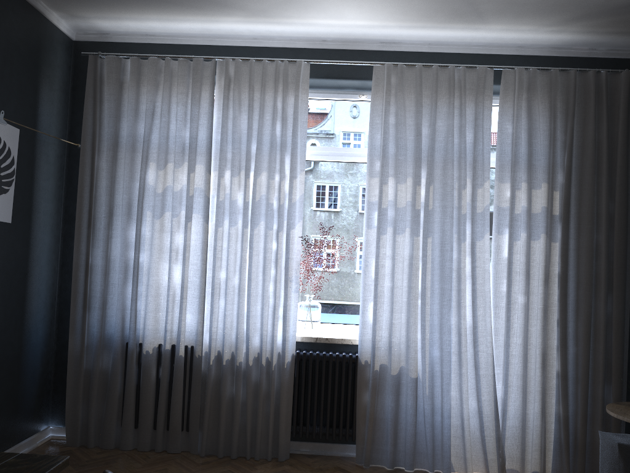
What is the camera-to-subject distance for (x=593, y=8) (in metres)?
3.34

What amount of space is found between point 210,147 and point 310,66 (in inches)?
38.1

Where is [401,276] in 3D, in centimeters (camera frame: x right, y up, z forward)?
(59, -22, 374)

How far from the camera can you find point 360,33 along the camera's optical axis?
386cm

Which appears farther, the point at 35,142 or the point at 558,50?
the point at 558,50

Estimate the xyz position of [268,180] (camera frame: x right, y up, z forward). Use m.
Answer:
(-0.32, 0.45, 3.81)

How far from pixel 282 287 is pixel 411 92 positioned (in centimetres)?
164

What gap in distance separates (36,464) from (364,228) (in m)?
2.59

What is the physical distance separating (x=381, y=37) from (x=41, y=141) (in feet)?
8.14

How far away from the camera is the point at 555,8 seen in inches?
133

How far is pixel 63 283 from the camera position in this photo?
4.03 metres

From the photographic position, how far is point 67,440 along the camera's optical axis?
3809 mm

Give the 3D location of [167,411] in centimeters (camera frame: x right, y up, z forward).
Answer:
(-103, -116, 382)

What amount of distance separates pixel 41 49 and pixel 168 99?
2.88 ft

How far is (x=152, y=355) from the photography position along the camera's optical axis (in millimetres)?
3813

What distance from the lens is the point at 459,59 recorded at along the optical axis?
13.1 feet

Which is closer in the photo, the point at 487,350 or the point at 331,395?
the point at 487,350

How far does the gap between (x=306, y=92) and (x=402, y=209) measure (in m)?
1.06

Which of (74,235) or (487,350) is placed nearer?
(487,350)

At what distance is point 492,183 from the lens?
416cm

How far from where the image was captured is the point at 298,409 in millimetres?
3934
